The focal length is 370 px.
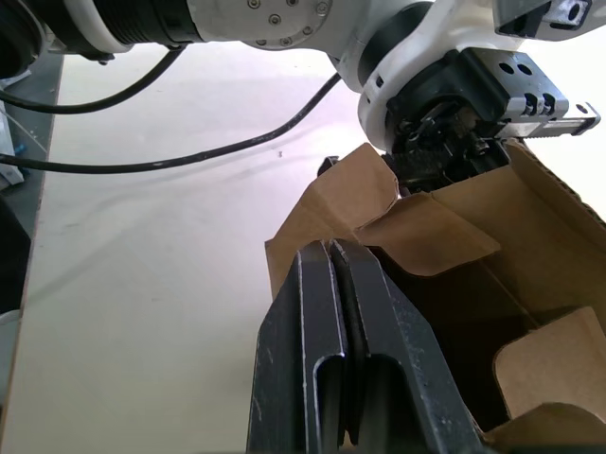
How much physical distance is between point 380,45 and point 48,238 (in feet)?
0.690

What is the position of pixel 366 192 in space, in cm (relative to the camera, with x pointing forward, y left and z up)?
(11.2, -1.8, 1.0)

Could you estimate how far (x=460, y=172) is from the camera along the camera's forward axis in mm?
133

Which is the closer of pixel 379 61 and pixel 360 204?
pixel 360 204

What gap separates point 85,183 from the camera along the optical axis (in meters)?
0.243

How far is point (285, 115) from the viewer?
0.904 ft

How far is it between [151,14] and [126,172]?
0.120 m

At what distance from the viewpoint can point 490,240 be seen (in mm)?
97

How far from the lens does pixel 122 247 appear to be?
0.696 ft

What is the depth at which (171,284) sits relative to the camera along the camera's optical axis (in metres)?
0.196

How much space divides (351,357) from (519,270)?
0.190 ft

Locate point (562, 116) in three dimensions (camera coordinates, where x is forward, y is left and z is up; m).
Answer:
(0.129, -0.090, 0.038)

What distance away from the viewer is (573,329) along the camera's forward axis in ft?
0.284

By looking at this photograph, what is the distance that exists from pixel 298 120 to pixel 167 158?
0.097 meters

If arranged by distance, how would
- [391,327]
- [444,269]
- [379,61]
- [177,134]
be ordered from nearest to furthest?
[391,327] → [444,269] → [379,61] → [177,134]

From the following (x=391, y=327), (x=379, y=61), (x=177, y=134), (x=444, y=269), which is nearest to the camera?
(x=391, y=327)

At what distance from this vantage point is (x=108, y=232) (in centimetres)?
21.9

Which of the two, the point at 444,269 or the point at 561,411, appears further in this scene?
the point at 444,269

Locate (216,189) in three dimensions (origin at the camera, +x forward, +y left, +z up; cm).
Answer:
(23.6, 5.7, 2.3)

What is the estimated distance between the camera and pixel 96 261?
0.207 meters

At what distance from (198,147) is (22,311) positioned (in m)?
0.140

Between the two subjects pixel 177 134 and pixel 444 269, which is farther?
pixel 177 134

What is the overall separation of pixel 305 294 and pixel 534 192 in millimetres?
67
